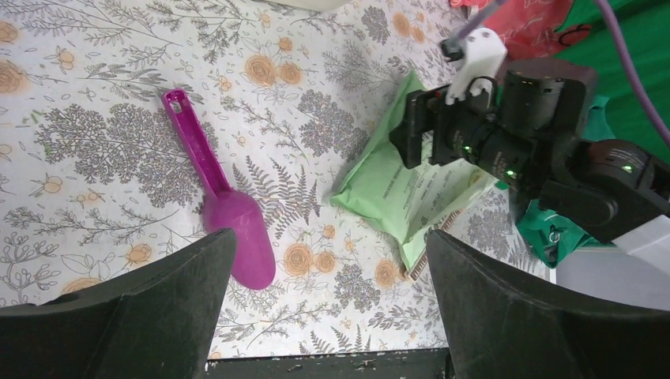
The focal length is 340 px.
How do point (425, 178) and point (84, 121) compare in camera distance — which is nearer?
point (84, 121)

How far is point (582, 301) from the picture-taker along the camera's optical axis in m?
0.074

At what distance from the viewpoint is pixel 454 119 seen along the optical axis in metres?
0.379

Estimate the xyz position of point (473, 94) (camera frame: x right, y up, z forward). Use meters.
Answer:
(0.149, 0.107, 0.367)

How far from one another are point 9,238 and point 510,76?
0.438m

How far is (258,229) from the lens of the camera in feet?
1.184

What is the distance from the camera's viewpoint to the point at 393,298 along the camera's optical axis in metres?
0.502

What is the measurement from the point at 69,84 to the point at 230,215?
0.187 metres

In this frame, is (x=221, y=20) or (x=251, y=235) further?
(x=221, y=20)

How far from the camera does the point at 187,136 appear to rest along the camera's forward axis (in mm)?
349

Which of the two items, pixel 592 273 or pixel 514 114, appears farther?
pixel 592 273

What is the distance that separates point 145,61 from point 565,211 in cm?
42.6

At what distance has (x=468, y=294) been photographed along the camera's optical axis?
0.346ft

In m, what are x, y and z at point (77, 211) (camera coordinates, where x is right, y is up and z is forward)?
(-0.234, -0.016, 0.302)

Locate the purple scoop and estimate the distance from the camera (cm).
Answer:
[229, 213], 34.0 cm

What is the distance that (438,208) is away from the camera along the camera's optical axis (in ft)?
1.690

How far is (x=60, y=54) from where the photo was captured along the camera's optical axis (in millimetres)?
306

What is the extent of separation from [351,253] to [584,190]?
0.910ft
